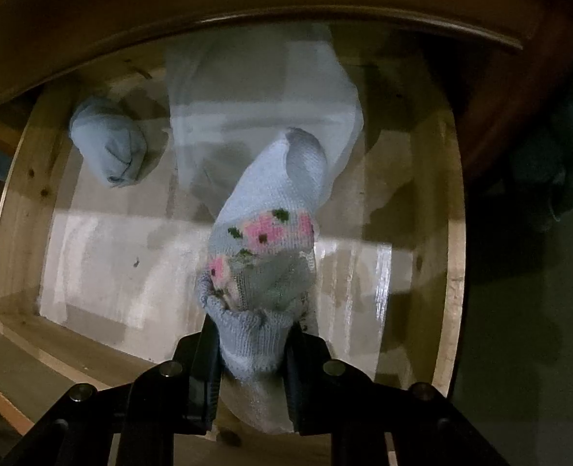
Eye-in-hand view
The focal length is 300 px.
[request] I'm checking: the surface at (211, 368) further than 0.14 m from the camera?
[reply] no
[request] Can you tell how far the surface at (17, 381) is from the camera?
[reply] around 11.8 cm
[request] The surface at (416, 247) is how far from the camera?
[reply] around 20.1 cm
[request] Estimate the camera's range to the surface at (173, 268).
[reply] around 22.7 cm
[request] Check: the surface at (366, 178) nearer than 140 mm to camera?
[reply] no
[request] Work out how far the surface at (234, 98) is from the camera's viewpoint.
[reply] around 19.2 cm
